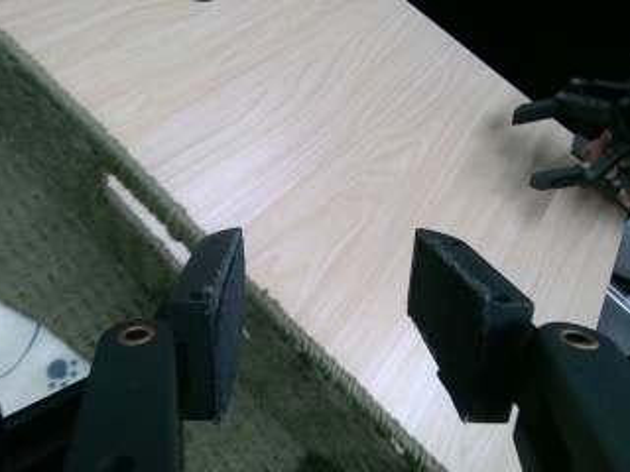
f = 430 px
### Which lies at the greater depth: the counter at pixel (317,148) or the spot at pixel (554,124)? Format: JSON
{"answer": "spot at pixel (554,124)"}

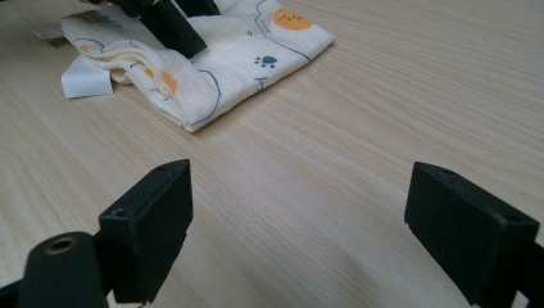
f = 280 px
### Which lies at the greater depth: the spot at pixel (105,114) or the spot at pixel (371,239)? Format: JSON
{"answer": "spot at pixel (105,114)"}

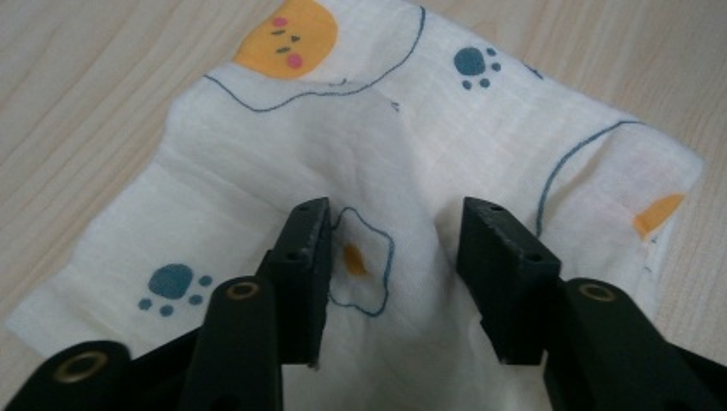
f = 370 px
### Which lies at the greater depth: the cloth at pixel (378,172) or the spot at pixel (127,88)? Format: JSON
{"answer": "spot at pixel (127,88)"}

